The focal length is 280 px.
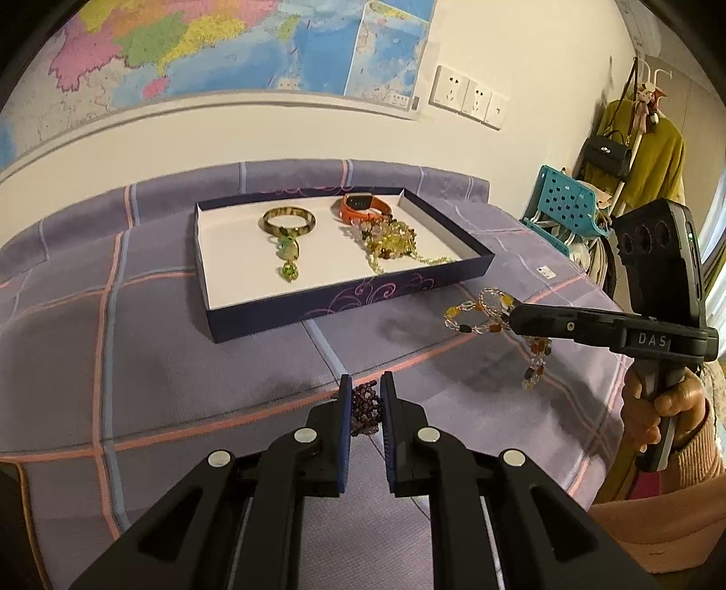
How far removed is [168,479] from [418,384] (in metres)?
0.171

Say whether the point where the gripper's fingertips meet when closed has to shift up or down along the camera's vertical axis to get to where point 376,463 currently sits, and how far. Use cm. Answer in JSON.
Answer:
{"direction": "down", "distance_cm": 5.0}

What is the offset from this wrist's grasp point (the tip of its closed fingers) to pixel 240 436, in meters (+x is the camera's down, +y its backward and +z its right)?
(0.034, -0.004, -0.069)

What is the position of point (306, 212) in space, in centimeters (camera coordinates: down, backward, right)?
(-12.2, -31.6, -6.9)

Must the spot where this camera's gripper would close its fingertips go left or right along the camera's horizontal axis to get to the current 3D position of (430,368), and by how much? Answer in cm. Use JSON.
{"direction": "right", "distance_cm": 5.0}

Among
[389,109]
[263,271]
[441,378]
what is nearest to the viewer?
[441,378]

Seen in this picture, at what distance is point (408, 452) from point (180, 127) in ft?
1.395

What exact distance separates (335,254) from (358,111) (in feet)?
0.938

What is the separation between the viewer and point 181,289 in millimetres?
200

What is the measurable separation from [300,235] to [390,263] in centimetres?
10.2

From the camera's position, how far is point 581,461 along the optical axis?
0.150 m

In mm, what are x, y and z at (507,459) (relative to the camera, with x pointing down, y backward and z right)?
(42, -65, 41)

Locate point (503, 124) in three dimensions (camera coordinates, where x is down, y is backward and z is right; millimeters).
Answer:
(-478, -514, 353)

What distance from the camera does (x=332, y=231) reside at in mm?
307

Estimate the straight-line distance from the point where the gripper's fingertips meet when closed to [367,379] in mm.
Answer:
53

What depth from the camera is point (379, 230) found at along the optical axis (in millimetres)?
303

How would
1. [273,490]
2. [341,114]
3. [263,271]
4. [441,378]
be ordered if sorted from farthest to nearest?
[341,114], [263,271], [441,378], [273,490]

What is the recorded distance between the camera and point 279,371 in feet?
0.566

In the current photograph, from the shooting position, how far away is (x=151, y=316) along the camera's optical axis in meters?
0.173

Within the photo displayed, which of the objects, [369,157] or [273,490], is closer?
[273,490]

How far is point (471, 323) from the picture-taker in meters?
0.179

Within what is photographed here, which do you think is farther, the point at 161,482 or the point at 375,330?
the point at 375,330

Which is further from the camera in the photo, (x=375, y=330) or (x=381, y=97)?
(x=381, y=97)

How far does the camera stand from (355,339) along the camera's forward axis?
0.675ft

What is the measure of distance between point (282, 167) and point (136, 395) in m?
0.359

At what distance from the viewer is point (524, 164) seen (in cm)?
66.2

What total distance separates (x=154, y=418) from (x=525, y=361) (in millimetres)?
293
